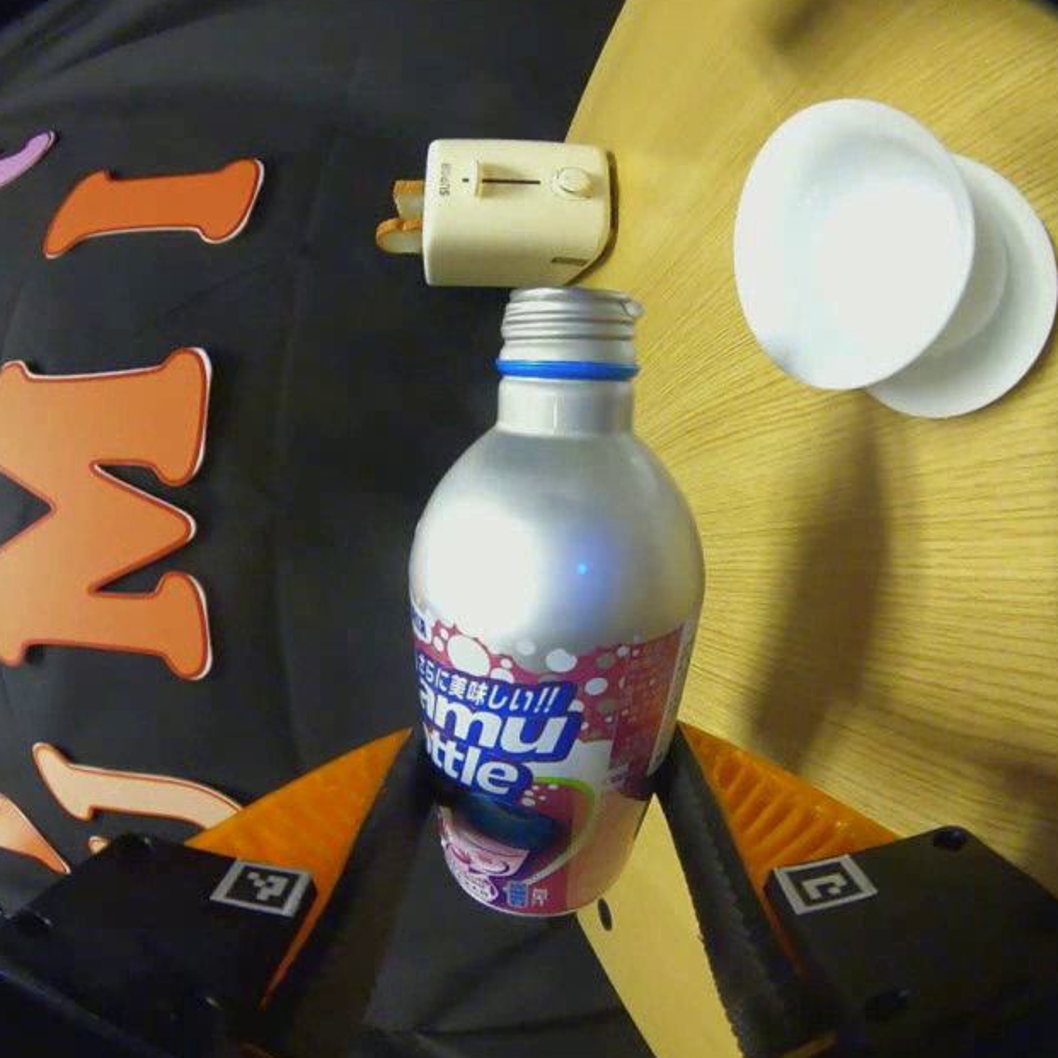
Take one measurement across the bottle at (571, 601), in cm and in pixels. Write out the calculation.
Actual size ≈ 5.4 cm
Opposite edges: (413, 601), (701, 601)
Size in pixels = 701 - 413 = 288 px
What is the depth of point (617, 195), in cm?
37.9
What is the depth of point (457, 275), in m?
0.45
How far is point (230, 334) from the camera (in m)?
0.49
